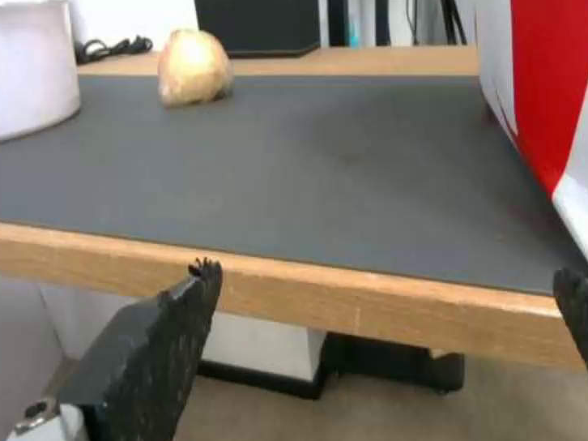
the ball aperture needed: 83 mm
viewer distance to the ball: 447 mm
